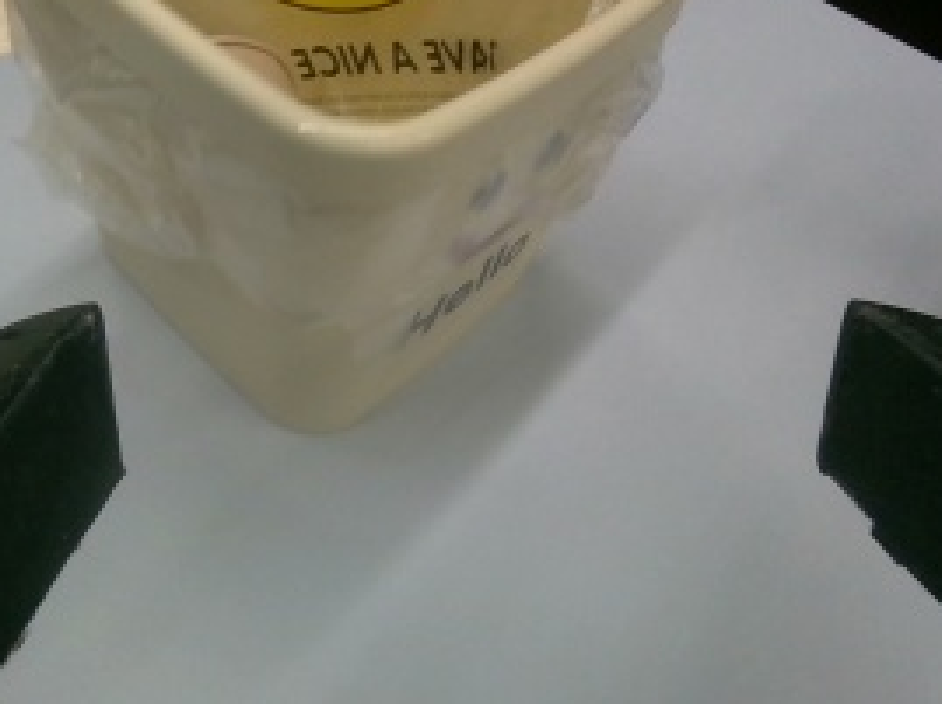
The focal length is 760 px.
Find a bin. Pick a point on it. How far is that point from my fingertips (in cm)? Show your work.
Where the fingertips would meet: pixel (457, 334), depth ≈ 11.4 cm
Bin: pixel (351, 197), depth ≈ 16.1 cm
Forward = object depth - fingertip depth = 16.1 - 11.4 = 4.7 cm
Right of the fingertips ≈ -1.8 cm
Down from the fingertips ≈ -2.6 cm
Straight-line distance = sqrt(forward^2 + right^2 + down^2) = sqrt(4.7^2 + (-1.8)^2 + (-2.6)^2) = 5.7 cm
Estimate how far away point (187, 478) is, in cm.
25.5
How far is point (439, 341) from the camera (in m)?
0.281
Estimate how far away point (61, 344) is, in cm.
7.8
